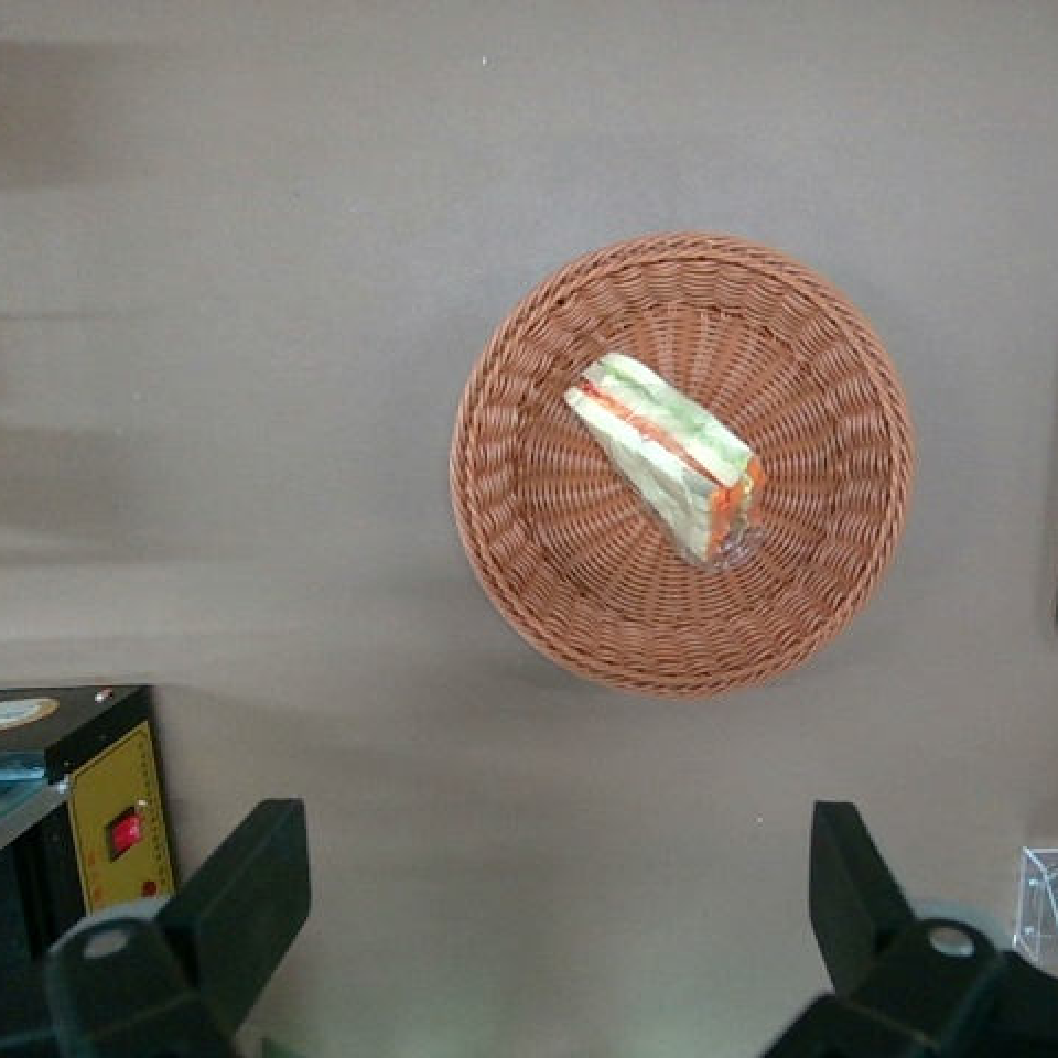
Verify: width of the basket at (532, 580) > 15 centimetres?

yes

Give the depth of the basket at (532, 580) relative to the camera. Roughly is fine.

Its depth is about 57 centimetres.

